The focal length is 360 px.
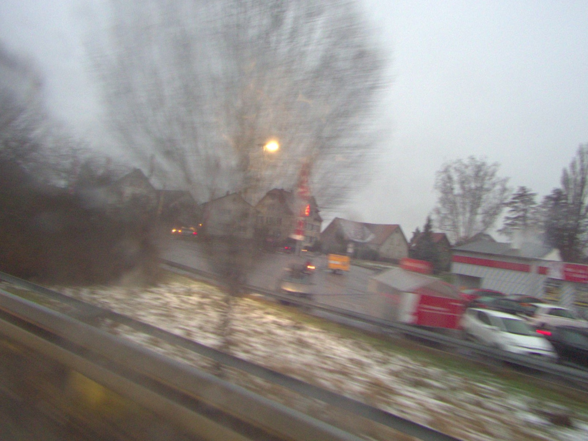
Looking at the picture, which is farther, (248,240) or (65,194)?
(65,194)

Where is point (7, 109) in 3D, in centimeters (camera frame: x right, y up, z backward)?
(-953, 354, -1250)

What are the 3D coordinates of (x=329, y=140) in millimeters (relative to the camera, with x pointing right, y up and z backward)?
(513, 1115, -5285)

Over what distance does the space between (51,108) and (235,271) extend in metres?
10.7

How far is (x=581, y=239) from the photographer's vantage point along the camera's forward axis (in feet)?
213

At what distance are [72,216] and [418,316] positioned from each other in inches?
613

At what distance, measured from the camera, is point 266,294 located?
708 inches

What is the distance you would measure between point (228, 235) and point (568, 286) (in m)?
36.3

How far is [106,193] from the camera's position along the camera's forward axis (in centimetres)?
1877

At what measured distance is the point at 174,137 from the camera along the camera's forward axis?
5111mm

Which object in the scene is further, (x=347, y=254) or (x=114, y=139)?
(x=347, y=254)

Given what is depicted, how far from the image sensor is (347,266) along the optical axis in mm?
37853

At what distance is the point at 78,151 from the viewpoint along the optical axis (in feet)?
69.1

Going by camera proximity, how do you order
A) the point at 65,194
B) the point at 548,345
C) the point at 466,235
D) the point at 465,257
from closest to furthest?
the point at 548,345 < the point at 65,194 < the point at 465,257 < the point at 466,235

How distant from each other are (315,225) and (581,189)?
292 ft

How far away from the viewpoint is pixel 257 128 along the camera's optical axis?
4911 millimetres

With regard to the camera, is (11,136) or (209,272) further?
(11,136)

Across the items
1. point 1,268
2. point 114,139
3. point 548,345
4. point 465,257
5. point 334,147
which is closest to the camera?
point 114,139

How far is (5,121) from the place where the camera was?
11.2 meters

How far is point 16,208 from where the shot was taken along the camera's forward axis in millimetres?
18846

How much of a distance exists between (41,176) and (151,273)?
23.2 feet

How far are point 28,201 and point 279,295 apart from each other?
42.7 feet

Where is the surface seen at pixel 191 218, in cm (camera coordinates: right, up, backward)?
(-168, 3, -601)
